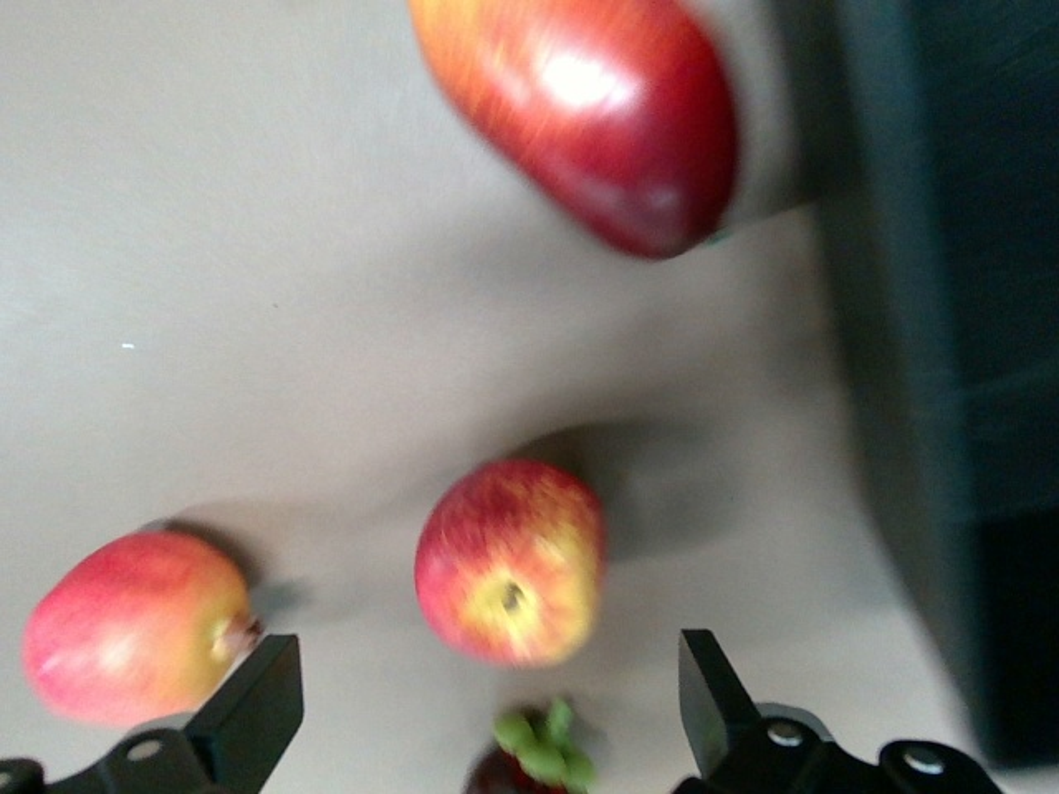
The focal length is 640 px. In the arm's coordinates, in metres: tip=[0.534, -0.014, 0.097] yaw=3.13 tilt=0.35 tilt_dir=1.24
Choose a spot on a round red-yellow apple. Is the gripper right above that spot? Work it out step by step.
Round red-yellow apple: pixel (508, 561)
Going straight down, the gripper lands at: (521, 525)
Error right in the image ~ -0.003 m
Error up in the image ~ -0.010 m
Image right, in the arm's axes = (cos(yaw), sin(yaw)) = (cos(3.13), sin(3.13)) = (-1.000, 0.012)
Image up, in the arm's axes = (-sin(yaw), cos(yaw)) = (-0.012, -1.000)
Move = error right * image right + error up * image up = -0.003 * (-1.000, 0.012) + (-0.010) * (-0.012, -1.000) = (0.003, 0.010) m
New position = tip + move = (0.534, -0.014) + (0.003, 0.010) = (0.537, -0.004) m
Length of the move = sqrt(0.003**2 + 0.010**2) = 0.010 m
Lined up (within 0.02 m)? 0.010 < 0.02, so yes
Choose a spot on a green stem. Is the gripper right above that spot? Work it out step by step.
Green stem: pixel (533, 758)
Going straight down, the gripper lands at: (521, 525)
Error right in the image ~ -0.001 m
Error up in the image ~ -0.145 m
Image right, in the arm's axes = (cos(yaw), sin(yaw)) = (cos(3.13), sin(3.13)) = (-1.000, 0.012)
Image up, in the arm's axes = (-sin(yaw), cos(yaw)) = (-0.012, -1.000)
Move = error right * image right + error up * image up = -0.001 * (-1.000, 0.012) + (-0.145) * (-0.012, -1.000) = (0.003, 0.145) m
New position = tip + move = (0.534, -0.014) + (0.003, 0.145) = (0.537, 0.131) m
Length of the move = sqrt(0.003**2 + 0.145**2) = 0.145 m
Lined up (within 0.02 m)? 0.145 >= 0.02, so no
